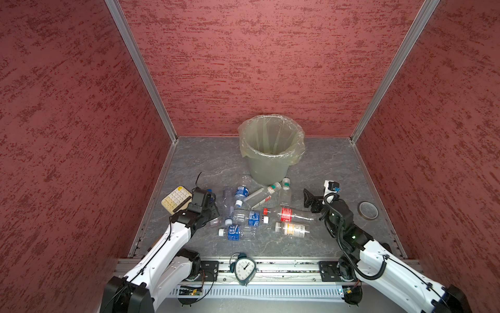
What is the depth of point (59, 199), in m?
0.544
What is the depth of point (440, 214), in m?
0.687
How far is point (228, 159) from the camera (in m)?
1.126
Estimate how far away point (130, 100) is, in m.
0.853
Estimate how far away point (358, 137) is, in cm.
123.3
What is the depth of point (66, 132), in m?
0.563
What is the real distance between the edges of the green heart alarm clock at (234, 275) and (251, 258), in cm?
8.4
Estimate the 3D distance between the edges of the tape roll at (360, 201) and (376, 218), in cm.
9.7
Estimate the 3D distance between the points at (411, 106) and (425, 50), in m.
0.217
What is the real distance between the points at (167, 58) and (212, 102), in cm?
29.5
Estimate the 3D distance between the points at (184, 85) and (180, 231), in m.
0.756
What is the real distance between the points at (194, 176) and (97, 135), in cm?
48.8
